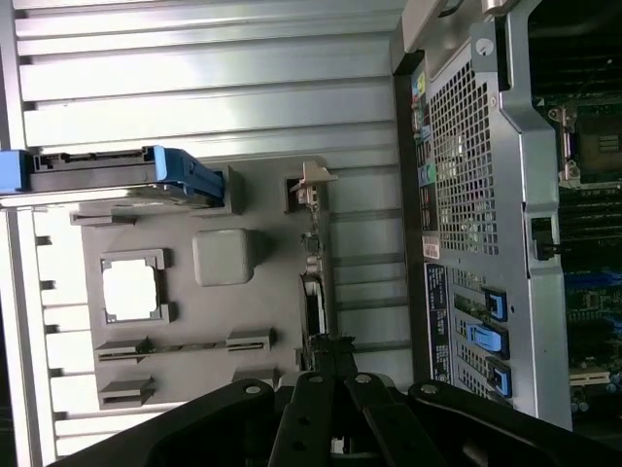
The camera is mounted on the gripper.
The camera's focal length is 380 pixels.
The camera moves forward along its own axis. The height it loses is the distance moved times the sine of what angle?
89 degrees

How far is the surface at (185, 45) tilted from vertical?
90 degrees

